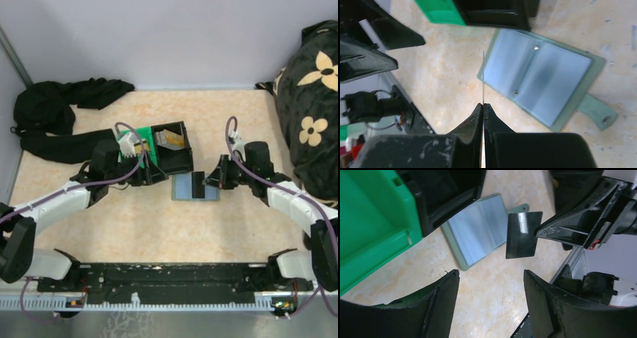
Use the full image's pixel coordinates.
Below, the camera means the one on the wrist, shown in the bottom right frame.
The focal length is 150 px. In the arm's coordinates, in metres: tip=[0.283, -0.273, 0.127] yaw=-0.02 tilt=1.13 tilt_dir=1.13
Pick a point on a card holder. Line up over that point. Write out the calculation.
Card holder: pixel (478, 228)
Spot straight below the gripper: (443, 272)
Offset right in the picture: about 0.062 m
Offset up in the picture: about 0.080 m
Picture right, in the arm's axes = (cos(yaw), sin(yaw)) = (cos(-0.02), sin(-0.02)) = (1.000, -0.020)
Picture up, in the arm's axes = (-sin(yaw), cos(yaw)) = (0.020, 1.000)
Move = offset right * picture right + offset up * picture up = 0.062 * (1.000, -0.020) + 0.080 * (0.020, 1.000) = (0.064, 0.079) m
Goal = tip + move = (0.283, -0.273) + (0.064, 0.079) = (0.347, -0.194) m
Distance to move = sqrt(0.064^2 + 0.079^2) = 0.102 m
Lined up already (within 0.02 m)? 0.102 >= 0.02, so no
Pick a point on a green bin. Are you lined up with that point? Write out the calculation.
Green bin: pixel (371, 222)
Spot straight below the gripper: (443, 272)
Offset right in the picture: about -0.093 m
Offset up in the picture: about 0.058 m
Picture right, in the arm's axes = (cos(yaw), sin(yaw)) = (cos(-0.02), sin(-0.02)) = (1.000, -0.020)
Picture up, in the arm's axes = (-sin(yaw), cos(yaw)) = (0.020, 1.000)
Move = offset right * picture right + offset up * picture up = -0.093 * (1.000, -0.020) + 0.058 * (0.020, 1.000) = (-0.092, 0.060) m
Goal = tip + move = (0.283, -0.273) + (-0.092, 0.060) = (0.191, -0.213) m
Distance to move = sqrt((-0.092)^2 + 0.060^2) = 0.110 m
Lined up (within 0.02 m)? 0.110 >= 0.02, so no
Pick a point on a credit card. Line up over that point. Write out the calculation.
Credit card: pixel (524, 234)
Spot straight below the gripper: (443, 272)
Offset right in the picture: about 0.096 m
Offset up in the picture: about 0.059 m
Picture right, in the arm's axes = (cos(yaw), sin(yaw)) = (cos(-0.02), sin(-0.02)) = (1.000, -0.020)
Picture up, in the arm's axes = (-sin(yaw), cos(yaw)) = (0.020, 1.000)
Move = offset right * picture right + offset up * picture up = 0.096 * (1.000, -0.020) + 0.059 * (0.020, 1.000) = (0.097, 0.057) m
Goal = tip + move = (0.283, -0.273) + (0.097, 0.057) = (0.380, -0.216) m
Distance to move = sqrt(0.097^2 + 0.057^2) = 0.113 m
Lined up already (within 0.02 m)? 0.113 >= 0.02, so no
